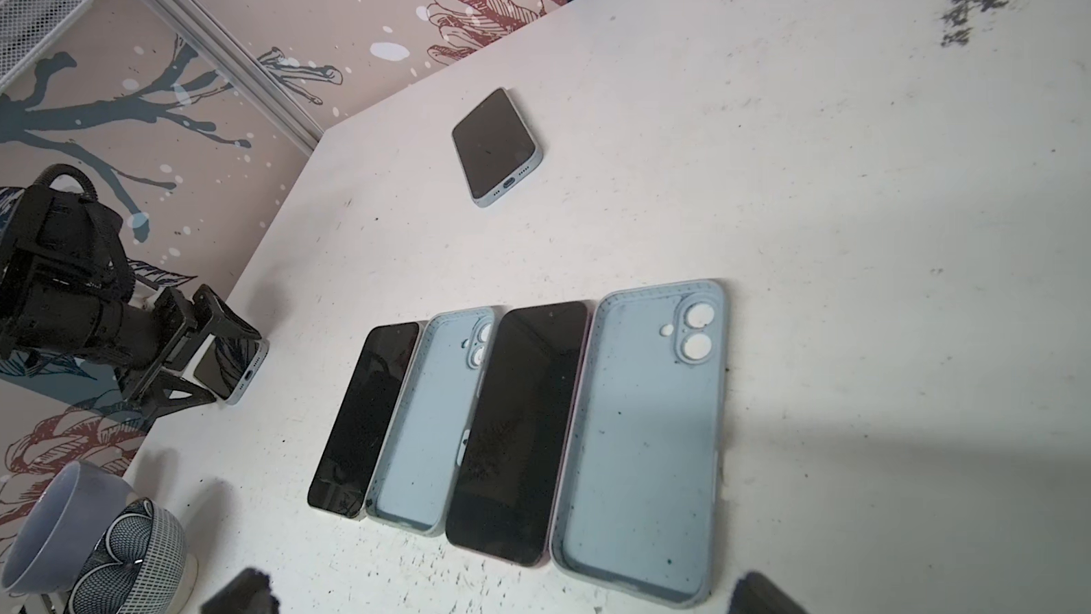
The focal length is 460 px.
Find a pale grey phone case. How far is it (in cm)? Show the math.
Pixel: (636, 503)
Edge pixels: (628, 591), (653, 287)
Size in the image = sqrt((653 - 628)**2 + (591 - 287)**2) = 305 px
Real size ~ 15.3 cm
Distance = focal length * real size / size in the image = 460 * 15.3 / 305 = 23.1 cm
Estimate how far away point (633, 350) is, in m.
0.263
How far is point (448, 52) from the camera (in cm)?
65.1
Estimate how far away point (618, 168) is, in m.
0.348
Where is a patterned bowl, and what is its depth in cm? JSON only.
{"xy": [129, 603], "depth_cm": 33.9}
